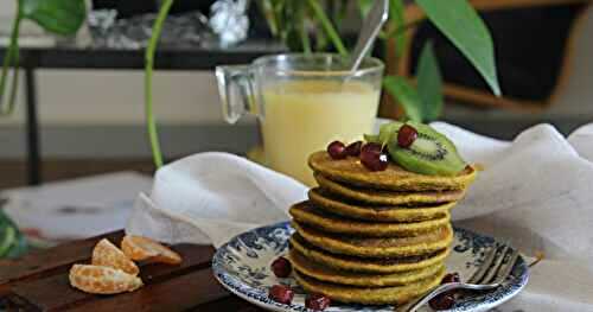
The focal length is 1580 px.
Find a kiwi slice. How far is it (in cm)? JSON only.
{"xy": [426, 152], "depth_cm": 89.4}
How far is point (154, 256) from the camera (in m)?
1.00
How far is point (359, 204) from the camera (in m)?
0.88
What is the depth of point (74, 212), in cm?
144.4
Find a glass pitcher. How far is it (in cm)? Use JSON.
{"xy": [301, 103], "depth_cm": 117.6}
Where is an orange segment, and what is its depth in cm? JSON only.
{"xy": [102, 280], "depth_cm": 94.4}
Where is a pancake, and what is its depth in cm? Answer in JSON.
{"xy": [386, 176], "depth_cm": 87.4}
